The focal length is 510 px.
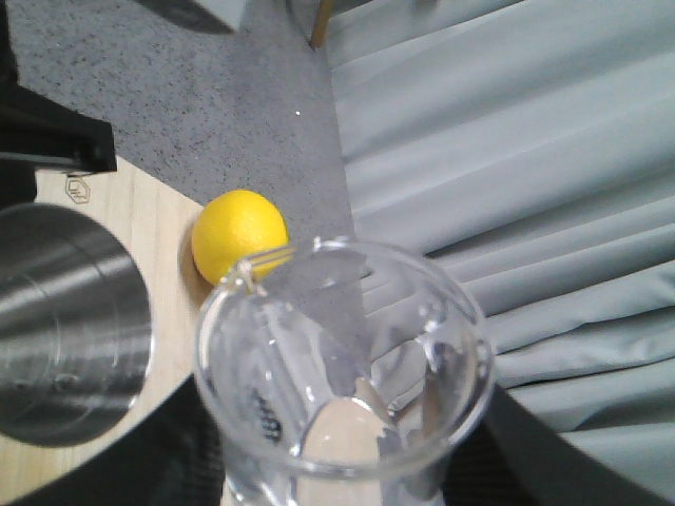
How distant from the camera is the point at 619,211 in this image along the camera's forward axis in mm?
596

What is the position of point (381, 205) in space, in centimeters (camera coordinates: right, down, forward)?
(5.8, -5.3, 75.0)

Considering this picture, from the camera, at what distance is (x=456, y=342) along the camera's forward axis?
100 mm

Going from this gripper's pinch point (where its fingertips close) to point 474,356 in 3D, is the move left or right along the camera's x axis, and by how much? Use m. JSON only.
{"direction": "right", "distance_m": 0.024}

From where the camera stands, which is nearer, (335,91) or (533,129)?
(533,129)

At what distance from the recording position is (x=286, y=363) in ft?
0.375

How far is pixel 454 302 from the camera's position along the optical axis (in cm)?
10.3

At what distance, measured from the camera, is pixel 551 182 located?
642mm

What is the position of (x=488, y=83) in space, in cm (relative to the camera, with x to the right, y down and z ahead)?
(21.0, -22.5, 73.9)

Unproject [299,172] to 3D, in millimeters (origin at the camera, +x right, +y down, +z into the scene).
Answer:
(-52, -85, 634)

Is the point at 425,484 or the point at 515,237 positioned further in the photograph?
the point at 515,237

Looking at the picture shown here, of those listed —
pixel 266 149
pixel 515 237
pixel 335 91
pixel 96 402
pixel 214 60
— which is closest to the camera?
pixel 96 402

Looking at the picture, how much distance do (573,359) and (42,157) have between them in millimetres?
535

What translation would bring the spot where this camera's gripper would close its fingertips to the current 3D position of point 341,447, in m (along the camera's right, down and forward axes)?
(-0.001, 0.016, 0.002)

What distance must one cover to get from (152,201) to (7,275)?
0.254 metres

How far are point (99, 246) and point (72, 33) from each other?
0.309 m

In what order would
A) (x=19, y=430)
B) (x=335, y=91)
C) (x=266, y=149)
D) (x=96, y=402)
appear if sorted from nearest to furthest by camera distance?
(x=19, y=430) → (x=96, y=402) → (x=266, y=149) → (x=335, y=91)

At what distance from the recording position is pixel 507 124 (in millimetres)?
738

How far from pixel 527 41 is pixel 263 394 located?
0.731 m

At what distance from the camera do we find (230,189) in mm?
478

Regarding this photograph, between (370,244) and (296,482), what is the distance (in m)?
0.048

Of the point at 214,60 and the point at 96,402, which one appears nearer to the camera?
the point at 96,402

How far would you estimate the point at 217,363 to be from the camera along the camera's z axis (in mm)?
95

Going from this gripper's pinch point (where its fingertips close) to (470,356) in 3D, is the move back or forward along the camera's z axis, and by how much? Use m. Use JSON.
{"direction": "back", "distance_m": 0.021}

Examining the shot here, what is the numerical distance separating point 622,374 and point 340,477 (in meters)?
0.551

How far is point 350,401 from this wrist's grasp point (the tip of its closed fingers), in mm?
13

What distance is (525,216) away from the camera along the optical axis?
667mm
